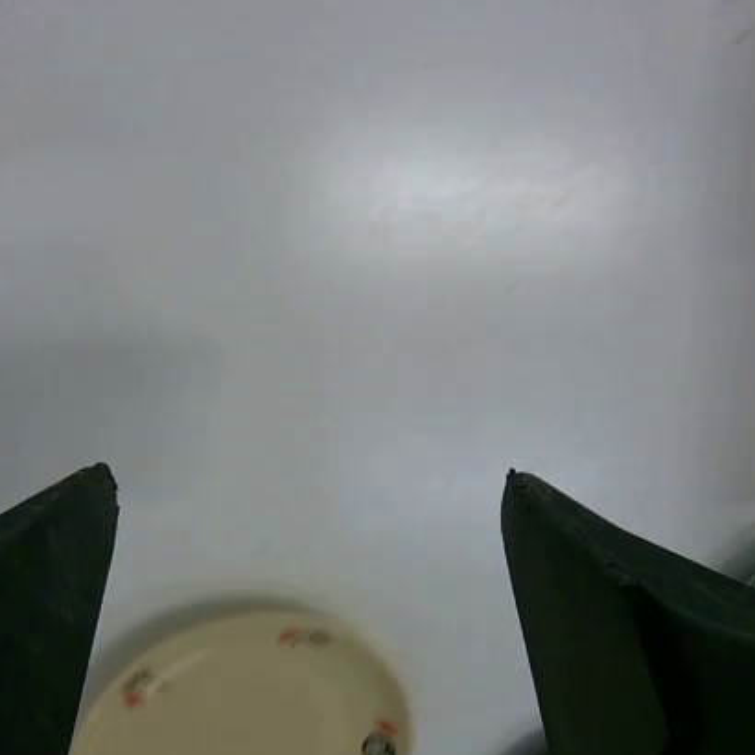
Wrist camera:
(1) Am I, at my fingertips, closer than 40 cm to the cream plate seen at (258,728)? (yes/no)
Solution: yes
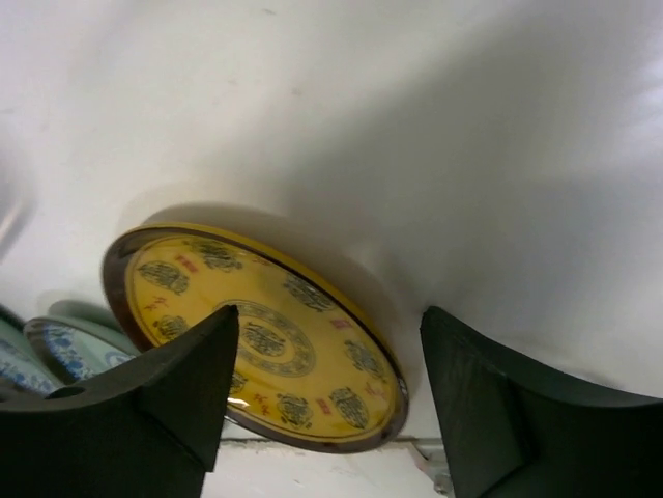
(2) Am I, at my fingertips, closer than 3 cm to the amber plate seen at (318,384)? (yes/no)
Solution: no
